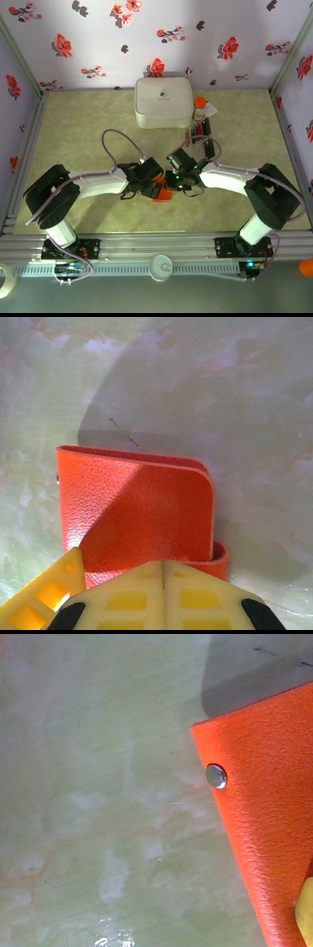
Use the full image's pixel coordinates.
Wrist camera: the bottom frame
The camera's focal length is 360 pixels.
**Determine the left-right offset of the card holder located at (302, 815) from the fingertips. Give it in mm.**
right 44

